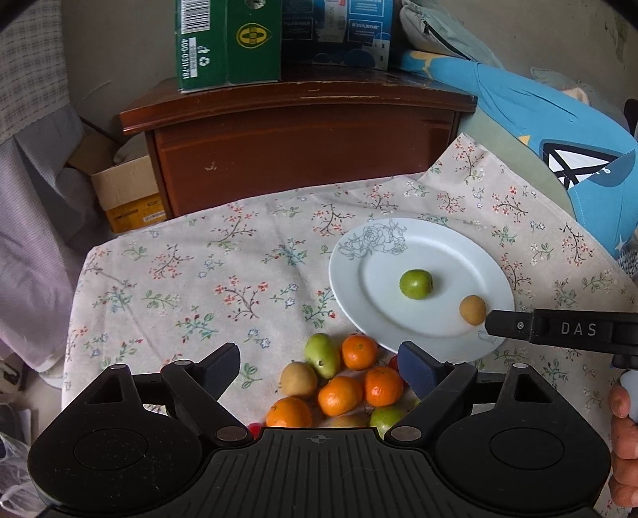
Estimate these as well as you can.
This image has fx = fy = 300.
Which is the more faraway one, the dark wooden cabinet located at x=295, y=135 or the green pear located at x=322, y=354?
dark wooden cabinet
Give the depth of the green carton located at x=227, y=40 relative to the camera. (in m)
0.221
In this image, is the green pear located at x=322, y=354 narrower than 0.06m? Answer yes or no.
yes
